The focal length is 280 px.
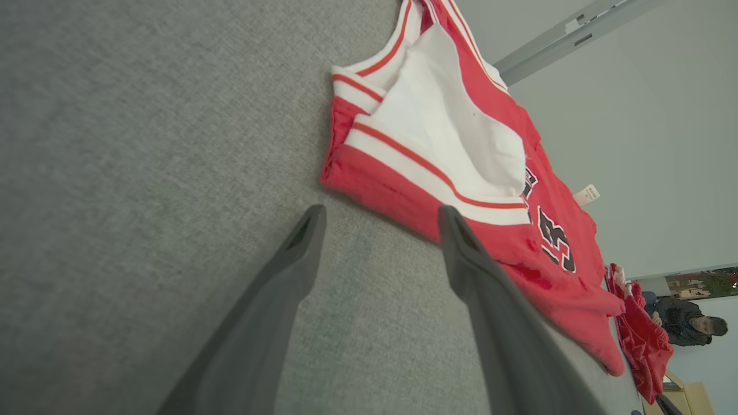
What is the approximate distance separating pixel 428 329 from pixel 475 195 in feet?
0.279

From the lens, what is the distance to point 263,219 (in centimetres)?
9.7

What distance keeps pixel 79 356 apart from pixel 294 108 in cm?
10.2

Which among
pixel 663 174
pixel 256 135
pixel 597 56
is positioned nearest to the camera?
pixel 256 135

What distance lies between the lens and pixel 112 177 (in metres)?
0.073

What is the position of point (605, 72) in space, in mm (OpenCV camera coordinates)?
(527, -281, 608)

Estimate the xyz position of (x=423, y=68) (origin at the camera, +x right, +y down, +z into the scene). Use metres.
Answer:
(0.033, -0.082, 0.175)

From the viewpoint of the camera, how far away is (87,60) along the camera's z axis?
0.075m

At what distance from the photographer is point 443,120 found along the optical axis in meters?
0.175

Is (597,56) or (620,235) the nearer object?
(597,56)

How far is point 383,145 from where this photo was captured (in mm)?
117

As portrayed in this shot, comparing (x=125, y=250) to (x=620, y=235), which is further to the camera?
(x=620, y=235)

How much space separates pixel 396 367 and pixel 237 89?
0.429ft

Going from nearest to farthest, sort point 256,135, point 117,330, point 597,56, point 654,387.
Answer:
1. point 117,330
2. point 256,135
3. point 654,387
4. point 597,56

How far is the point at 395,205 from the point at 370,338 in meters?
0.057

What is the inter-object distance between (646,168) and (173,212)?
41.35 inches

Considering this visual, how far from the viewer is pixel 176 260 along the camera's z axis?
0.079 meters

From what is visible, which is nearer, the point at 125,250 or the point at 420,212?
the point at 125,250

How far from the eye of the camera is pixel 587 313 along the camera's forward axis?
0.253 meters

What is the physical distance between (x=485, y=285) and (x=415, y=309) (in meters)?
0.069

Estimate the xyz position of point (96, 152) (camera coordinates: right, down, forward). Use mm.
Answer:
(-74, -12, 72)

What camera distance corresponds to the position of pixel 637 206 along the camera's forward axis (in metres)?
0.830

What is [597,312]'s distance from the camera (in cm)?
26.7
